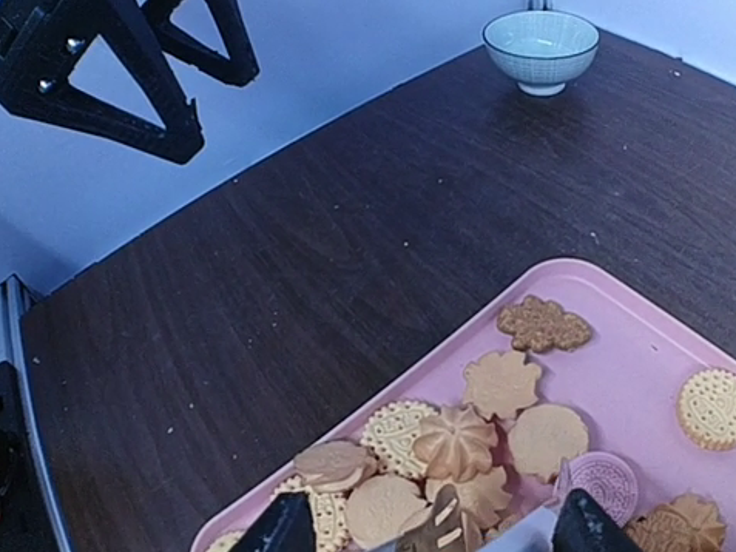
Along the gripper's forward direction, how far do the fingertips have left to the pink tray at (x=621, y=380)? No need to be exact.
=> 6 inches
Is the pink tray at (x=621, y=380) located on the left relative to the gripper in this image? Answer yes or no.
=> no
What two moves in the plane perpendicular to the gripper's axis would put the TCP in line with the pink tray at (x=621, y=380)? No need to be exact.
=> 4 inches to the right and 4 inches down
